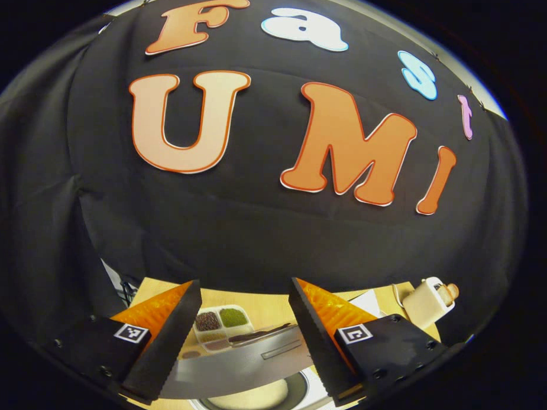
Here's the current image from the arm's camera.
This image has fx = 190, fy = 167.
Point (210, 253) appears at a camera distance of 53.7 cm.
Looking through the camera, point (109, 209) is about 48.8 cm away.
Between point (170, 303) and point (272, 153), the one closer to the camera is point (170, 303).
Looking through the camera, point (316, 114) is about 36.0 cm away.
The distance of point (210, 253) from point (181, 94) is about 51.2 cm.
The range from the camera to point (181, 94) is 33.5 cm.
The 3D distance between point (272, 153) and point (109, 209) comes to 60.4 cm.
